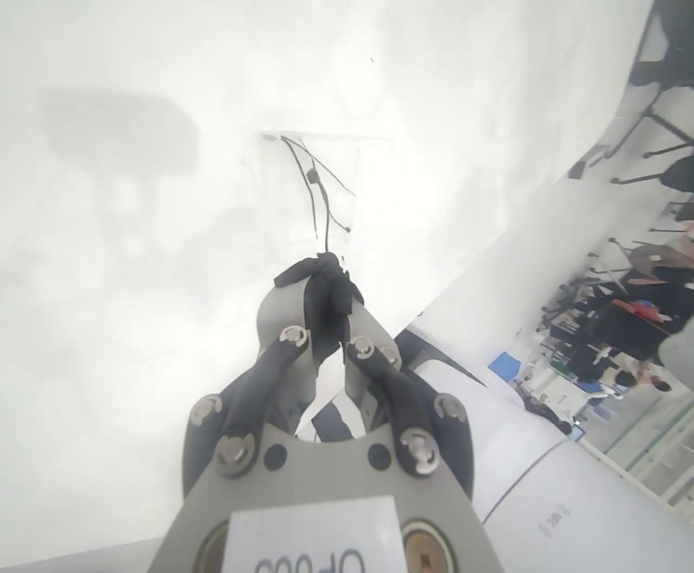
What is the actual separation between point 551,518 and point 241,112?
0.506m

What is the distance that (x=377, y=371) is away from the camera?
0.081 metres

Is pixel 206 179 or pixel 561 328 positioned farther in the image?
pixel 561 328

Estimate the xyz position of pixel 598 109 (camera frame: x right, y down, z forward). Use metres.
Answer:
(0.408, -0.270, 0.373)

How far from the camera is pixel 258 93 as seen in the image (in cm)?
16.7

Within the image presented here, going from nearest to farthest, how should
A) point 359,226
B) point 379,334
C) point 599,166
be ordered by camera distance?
point 379,334, point 359,226, point 599,166

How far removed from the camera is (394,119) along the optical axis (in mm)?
223

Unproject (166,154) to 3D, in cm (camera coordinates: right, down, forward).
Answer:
(-11.0, -8.6, 15.9)

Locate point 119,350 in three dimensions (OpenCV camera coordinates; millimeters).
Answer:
(-179, 55, 202)

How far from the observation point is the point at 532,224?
1.870 meters

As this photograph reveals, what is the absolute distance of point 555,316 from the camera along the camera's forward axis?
324.2 centimetres

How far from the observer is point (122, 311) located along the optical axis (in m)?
0.190

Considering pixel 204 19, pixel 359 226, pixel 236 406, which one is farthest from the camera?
pixel 359 226

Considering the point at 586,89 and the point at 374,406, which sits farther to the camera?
the point at 586,89

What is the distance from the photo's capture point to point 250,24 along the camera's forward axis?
0.489 ft

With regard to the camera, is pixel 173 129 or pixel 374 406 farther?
pixel 173 129

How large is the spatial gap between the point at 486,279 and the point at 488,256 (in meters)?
0.248

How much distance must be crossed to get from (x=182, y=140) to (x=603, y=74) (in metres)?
0.545

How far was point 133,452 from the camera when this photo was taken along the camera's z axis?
10.15 inches

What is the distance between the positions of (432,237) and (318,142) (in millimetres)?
205

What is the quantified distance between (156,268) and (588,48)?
0.541 m

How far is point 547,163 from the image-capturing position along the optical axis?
37.7cm

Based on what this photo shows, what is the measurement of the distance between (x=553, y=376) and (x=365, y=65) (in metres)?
5.994
